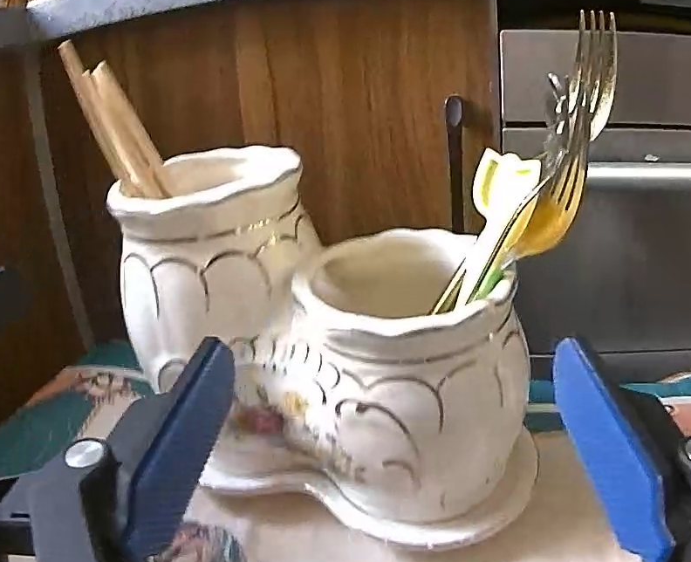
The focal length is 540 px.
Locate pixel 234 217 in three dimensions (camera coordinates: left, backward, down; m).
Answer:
(0.040, -0.189, -0.022)

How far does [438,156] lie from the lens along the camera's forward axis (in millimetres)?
422

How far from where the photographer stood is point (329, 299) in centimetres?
20.4

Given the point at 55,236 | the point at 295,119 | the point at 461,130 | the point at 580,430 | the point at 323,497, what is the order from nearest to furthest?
the point at 580,430
the point at 323,497
the point at 461,130
the point at 295,119
the point at 55,236

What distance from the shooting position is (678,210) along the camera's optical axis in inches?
15.23

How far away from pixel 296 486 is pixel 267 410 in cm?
4.9

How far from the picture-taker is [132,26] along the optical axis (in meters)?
0.44

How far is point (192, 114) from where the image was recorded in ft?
1.51

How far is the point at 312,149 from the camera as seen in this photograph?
447 millimetres

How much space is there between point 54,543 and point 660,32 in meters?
0.47

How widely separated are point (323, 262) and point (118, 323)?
0.47 metres

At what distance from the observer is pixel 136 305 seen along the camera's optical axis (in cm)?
20.4

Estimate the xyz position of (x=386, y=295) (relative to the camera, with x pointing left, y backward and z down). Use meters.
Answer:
(-0.017, -0.223, 0.006)

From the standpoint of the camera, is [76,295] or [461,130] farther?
[76,295]

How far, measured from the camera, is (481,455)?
186 mm

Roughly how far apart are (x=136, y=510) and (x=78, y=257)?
1.906 feet

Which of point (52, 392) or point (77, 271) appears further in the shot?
point (77, 271)

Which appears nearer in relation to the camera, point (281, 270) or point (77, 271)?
point (281, 270)

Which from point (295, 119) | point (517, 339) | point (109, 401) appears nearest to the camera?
point (517, 339)

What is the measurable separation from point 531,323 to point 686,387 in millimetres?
203

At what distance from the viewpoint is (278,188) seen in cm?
19.6

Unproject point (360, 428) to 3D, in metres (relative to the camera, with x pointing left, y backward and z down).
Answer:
(-0.005, -0.176, 0.050)

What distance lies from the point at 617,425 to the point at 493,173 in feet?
0.43
